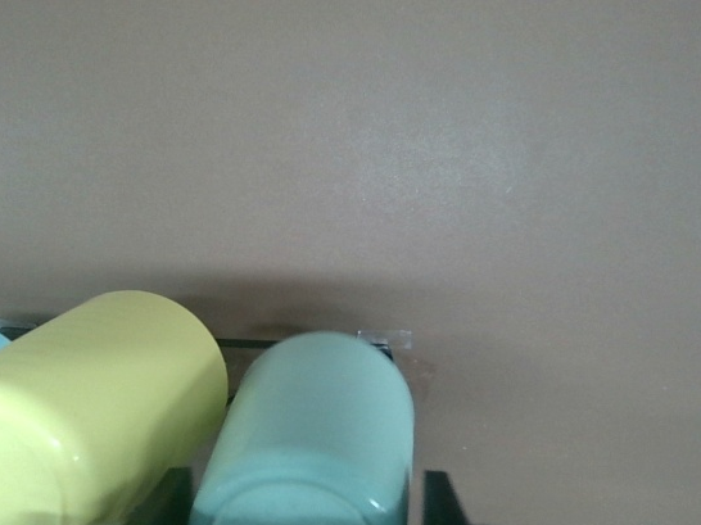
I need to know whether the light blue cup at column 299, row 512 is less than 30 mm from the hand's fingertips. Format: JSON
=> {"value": false}
